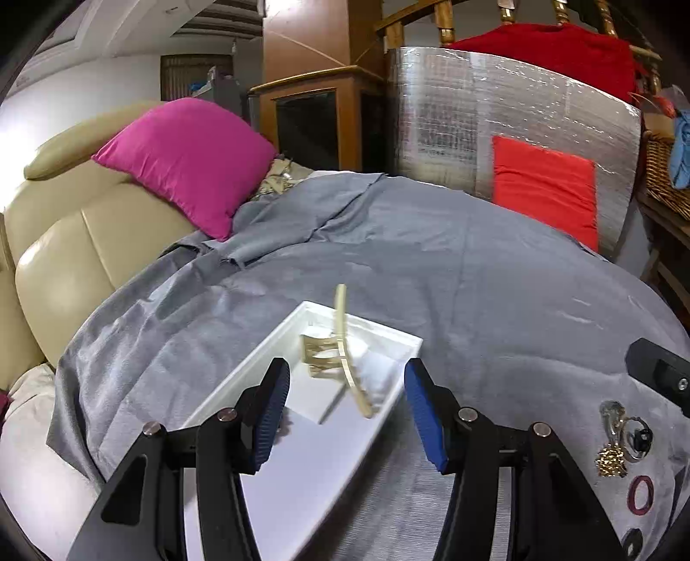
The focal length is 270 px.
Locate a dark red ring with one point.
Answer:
(641,490)

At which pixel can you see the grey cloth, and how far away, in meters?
[431,268], 0.433 meters

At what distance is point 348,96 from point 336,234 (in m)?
0.527

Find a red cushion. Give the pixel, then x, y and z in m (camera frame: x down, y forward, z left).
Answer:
(544, 190), at (-0.328, 0.600, -0.619)

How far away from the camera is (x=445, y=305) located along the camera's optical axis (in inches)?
13.66

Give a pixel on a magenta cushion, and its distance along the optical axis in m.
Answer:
(190, 160), 0.416 m

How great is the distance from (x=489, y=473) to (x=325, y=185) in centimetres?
63.1

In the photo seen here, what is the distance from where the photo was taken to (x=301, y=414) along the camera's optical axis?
22.1 cm

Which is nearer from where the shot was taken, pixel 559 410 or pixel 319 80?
pixel 559 410

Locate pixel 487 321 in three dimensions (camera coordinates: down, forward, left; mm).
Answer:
(33, 318, -193)

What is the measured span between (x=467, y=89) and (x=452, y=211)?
58.5 cm

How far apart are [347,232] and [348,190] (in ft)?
0.391

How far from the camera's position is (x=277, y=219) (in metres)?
0.537

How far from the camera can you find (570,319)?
298 mm

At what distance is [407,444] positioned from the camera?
0.622ft

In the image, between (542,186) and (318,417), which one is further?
(542,186)

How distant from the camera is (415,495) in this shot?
15.7cm

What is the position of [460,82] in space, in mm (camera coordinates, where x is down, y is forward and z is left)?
(-752, 635, -407)

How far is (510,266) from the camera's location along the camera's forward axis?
43.4 centimetres

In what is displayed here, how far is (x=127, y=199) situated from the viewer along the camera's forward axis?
0.394m

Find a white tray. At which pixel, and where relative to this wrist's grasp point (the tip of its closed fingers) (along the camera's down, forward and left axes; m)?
(276, 345), offset (0.015, 0.129, 0.068)

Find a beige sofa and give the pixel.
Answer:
(65,250)

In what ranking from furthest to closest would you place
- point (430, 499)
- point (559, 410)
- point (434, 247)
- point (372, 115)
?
point (372, 115)
point (434, 247)
point (559, 410)
point (430, 499)
